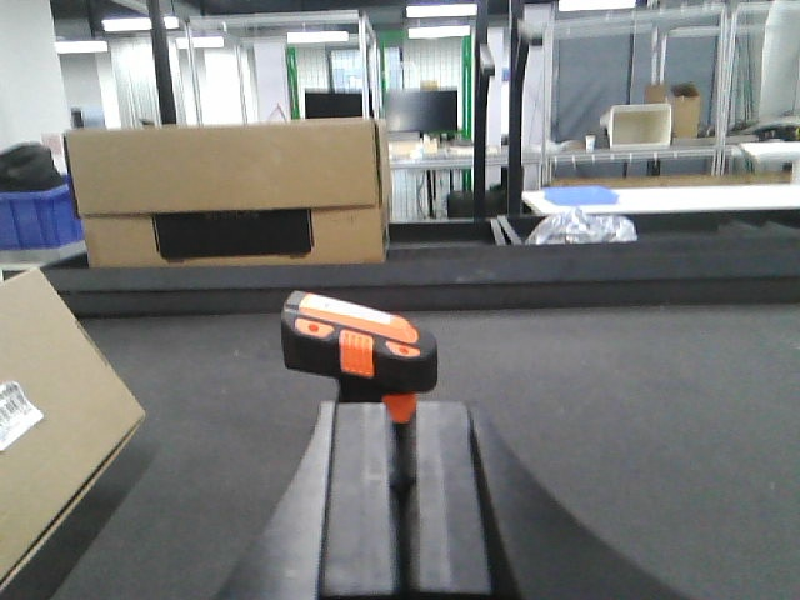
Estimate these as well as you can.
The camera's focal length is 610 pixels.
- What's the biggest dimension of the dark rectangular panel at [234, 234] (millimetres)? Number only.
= 250
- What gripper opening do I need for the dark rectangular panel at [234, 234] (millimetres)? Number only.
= 71
